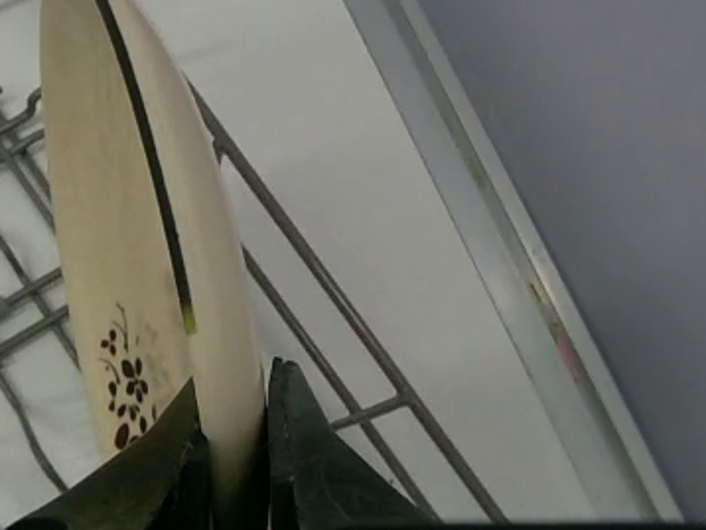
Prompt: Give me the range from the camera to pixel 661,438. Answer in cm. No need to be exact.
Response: 39

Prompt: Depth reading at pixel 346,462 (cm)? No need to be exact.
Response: 9

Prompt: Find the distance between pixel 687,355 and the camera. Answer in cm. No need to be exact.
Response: 36

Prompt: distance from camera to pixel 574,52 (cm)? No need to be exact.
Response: 36

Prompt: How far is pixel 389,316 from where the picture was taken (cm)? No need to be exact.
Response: 35

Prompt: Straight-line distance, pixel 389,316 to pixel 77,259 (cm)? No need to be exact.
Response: 16

